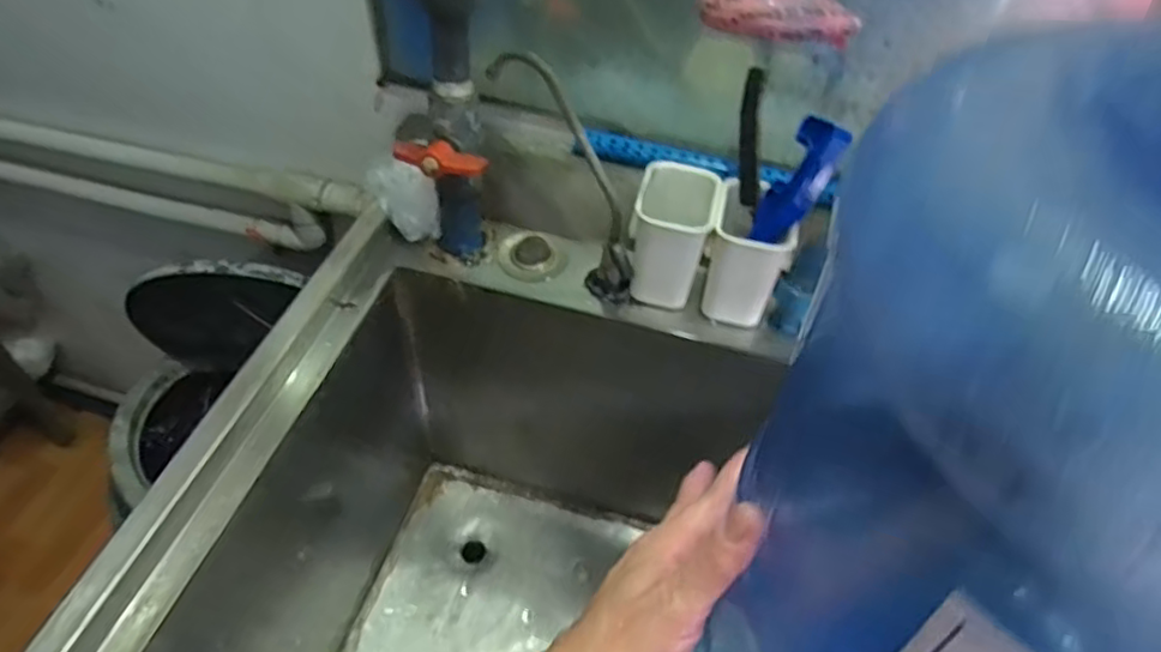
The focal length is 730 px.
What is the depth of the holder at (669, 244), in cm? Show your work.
Opposite edges: (686, 164), (650, 306)
True size ≈ 14.0 cm
Size in pixels = √((686 − 650)² + (306 − 164)²) = 146 px
Distance from the camera = focal length × true size ÷ size in pixels = 730 × 14.0 ÷ 146 = 70.0 cm
